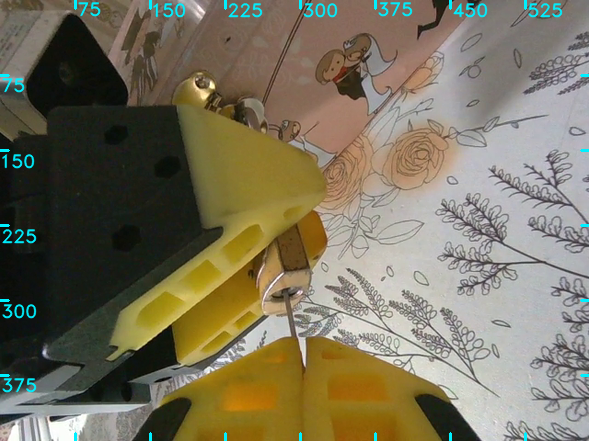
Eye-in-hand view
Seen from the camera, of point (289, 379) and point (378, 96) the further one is point (378, 96).
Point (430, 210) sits 131 millimetres from the camera.
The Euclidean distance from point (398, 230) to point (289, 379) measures 85 millimetres.
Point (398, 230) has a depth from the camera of 139 millimetres.
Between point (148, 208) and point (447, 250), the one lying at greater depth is point (447, 250).
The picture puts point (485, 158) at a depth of 121 millimetres.
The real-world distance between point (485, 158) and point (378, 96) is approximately 54 millimetres.
